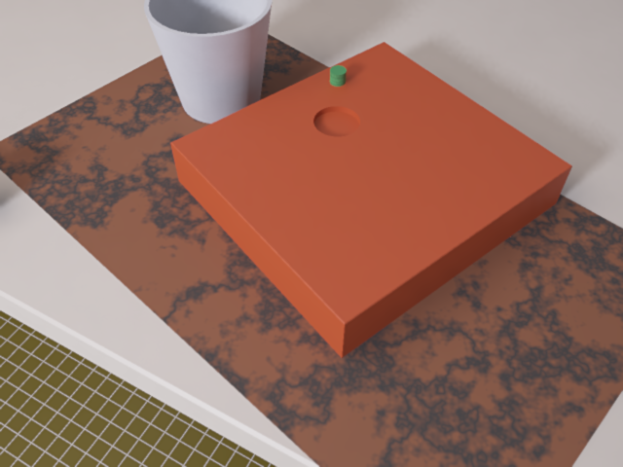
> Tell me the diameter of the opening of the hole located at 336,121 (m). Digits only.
0.031
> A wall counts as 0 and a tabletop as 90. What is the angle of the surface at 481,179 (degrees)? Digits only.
90
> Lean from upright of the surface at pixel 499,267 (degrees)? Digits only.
90
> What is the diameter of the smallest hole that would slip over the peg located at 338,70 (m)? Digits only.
0.011
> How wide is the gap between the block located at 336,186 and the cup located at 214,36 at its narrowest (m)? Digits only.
0.021
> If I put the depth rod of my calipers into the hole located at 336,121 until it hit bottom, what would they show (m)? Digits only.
0.004
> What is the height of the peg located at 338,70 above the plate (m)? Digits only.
0.010
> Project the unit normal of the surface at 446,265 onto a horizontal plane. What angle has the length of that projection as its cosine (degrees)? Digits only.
0
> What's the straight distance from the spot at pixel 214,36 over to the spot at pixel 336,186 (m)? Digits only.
0.122
